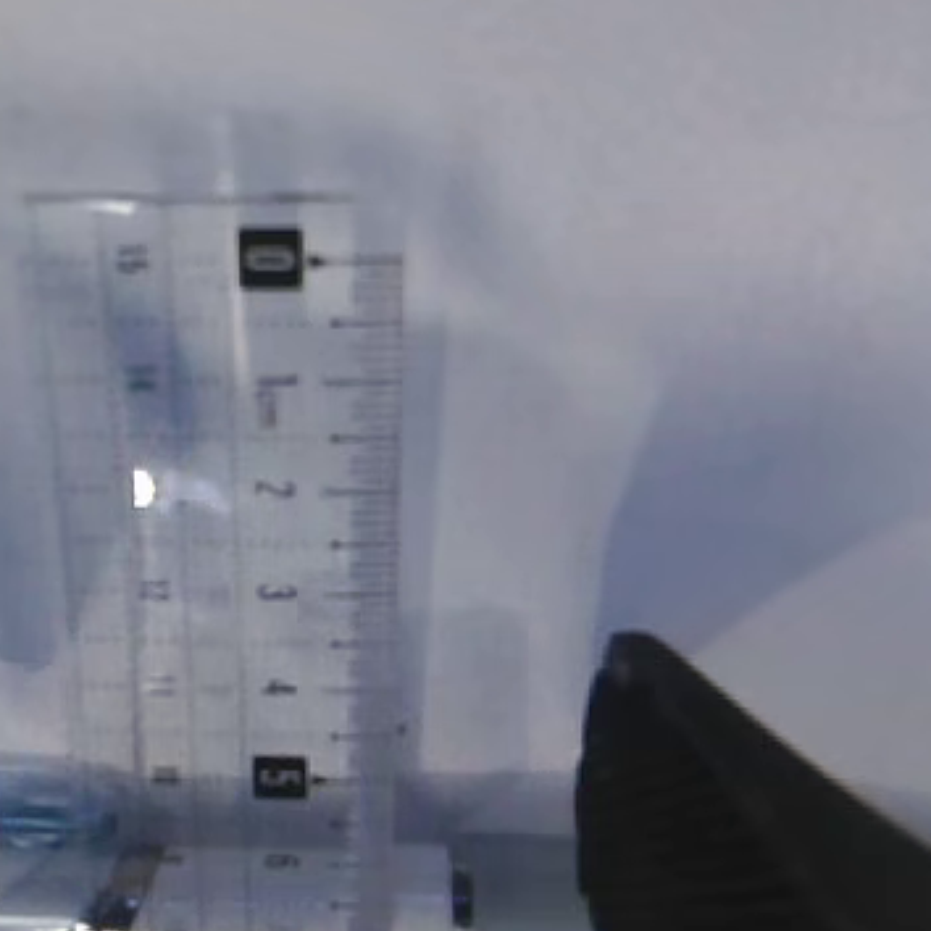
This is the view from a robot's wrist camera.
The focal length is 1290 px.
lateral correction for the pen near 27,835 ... Left 2.5 centimetres
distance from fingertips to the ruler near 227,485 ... 2.5 centimetres
